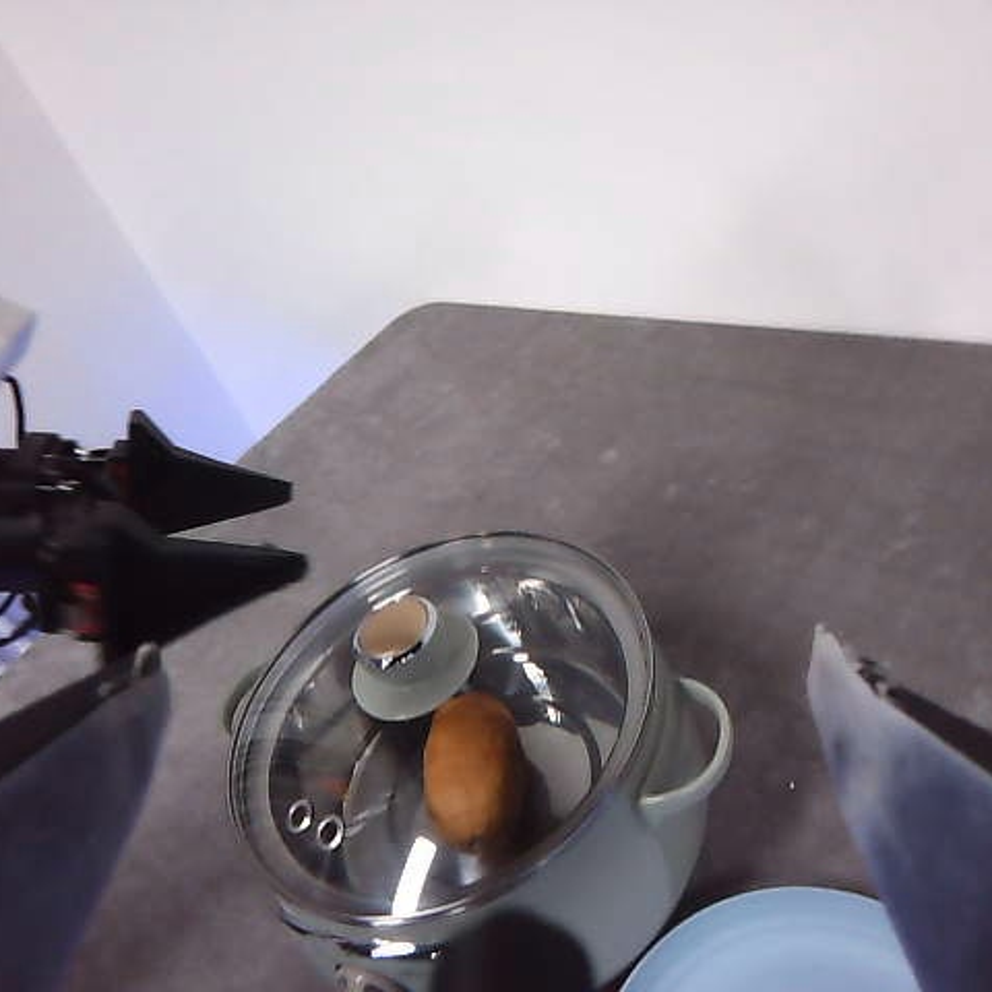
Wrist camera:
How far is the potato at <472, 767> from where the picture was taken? 19.1 in
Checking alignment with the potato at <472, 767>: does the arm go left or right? left
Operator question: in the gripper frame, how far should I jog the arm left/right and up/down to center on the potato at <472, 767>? left 0.5 in and down 9.3 in
